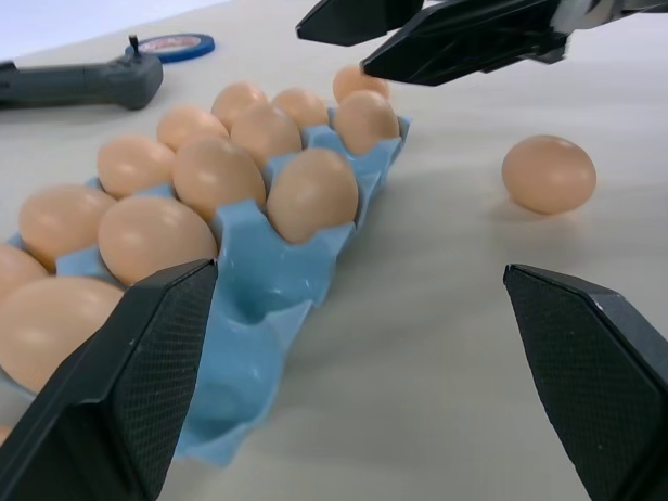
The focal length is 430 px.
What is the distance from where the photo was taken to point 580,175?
22.0 centimetres

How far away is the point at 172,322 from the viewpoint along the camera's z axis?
75 mm

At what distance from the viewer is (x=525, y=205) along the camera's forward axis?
0.791 feet

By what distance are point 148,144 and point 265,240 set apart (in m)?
0.093

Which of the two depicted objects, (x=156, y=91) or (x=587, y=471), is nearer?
(x=587, y=471)

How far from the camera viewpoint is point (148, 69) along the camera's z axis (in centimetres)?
40.4

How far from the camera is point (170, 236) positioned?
0.544 ft

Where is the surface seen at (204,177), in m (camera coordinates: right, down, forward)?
(-0.061, -0.034, 0.200)

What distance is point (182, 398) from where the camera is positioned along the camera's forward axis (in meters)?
0.080

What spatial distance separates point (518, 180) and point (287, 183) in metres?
0.127

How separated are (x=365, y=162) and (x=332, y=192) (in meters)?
0.066

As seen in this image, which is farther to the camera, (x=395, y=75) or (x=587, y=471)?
(x=395, y=75)

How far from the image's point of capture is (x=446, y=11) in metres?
0.165

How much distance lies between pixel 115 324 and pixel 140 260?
10.4 centimetres

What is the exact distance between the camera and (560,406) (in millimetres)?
79

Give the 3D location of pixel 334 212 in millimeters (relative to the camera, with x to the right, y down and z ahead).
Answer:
(0, -17, 194)

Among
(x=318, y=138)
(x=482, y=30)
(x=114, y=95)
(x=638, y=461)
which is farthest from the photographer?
(x=114, y=95)

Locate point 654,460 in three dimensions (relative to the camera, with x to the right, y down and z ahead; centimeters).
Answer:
(4.4, 2.9, 5.9)

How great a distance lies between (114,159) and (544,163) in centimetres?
22.4

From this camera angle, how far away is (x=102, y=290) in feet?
0.482

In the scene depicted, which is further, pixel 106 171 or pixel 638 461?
pixel 106 171

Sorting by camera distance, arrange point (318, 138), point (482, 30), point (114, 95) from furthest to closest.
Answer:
point (114, 95) → point (318, 138) → point (482, 30)

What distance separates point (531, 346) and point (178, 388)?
0.237 ft
